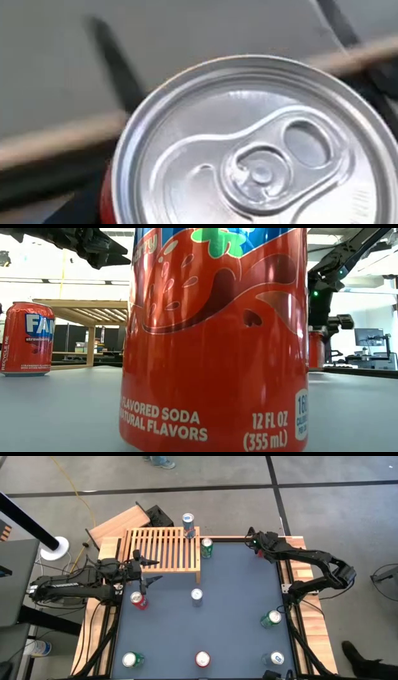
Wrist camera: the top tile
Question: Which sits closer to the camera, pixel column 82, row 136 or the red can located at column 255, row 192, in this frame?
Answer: That's the red can located at column 255, row 192.

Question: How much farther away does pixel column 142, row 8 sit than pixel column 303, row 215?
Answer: It's 135.6cm farther away.

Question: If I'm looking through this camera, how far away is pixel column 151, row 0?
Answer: Estimated at 144.9cm.

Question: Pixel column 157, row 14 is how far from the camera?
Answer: Approximately 140.9cm.

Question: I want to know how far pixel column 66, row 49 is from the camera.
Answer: 135.0cm.

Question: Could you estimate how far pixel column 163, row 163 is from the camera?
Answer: About 7.8cm from the camera.

